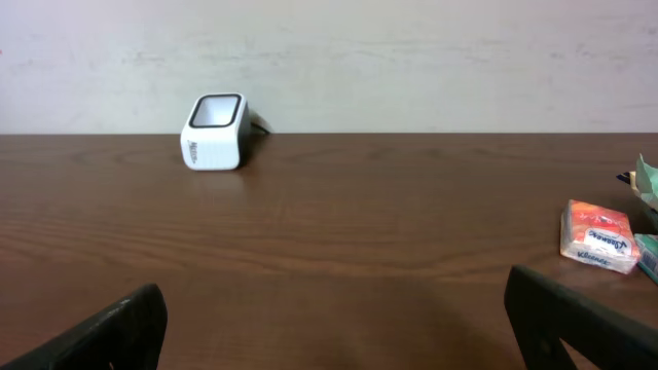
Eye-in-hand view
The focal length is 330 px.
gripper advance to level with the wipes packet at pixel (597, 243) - 19 centimeters
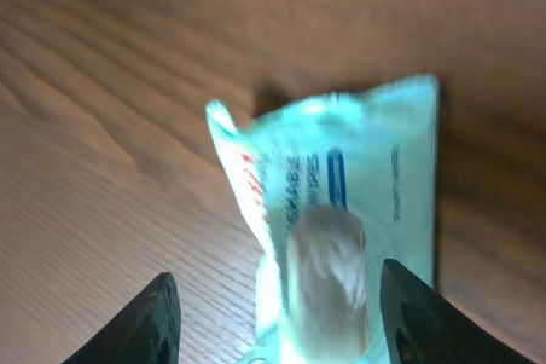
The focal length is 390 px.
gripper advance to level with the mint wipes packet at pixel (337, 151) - 4 centimeters
